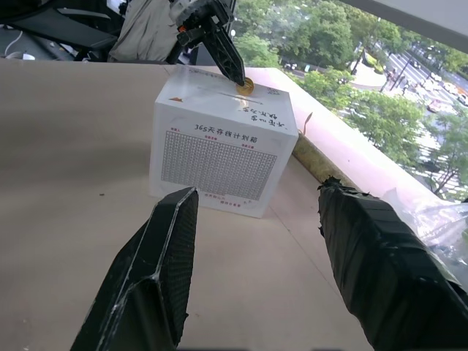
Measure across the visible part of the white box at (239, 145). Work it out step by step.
Physical span ≈ 18.6 cm
Endpoints: (154, 127), (289, 156)
Span in pixels = √((289 - 154)² + (156 - 127)²) = 138 px
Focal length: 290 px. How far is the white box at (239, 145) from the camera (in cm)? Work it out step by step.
Depth = focal length · physical span / span in pixels = 290 · 18.6 / 138 = 39.1 cm
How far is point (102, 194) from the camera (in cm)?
40.5
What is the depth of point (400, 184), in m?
0.594
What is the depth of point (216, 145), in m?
0.383
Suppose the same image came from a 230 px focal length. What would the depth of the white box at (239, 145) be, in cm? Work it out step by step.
Depth = focal length · physical span / span in pixels = 230 · 18.6 / 138 = 31.0 cm
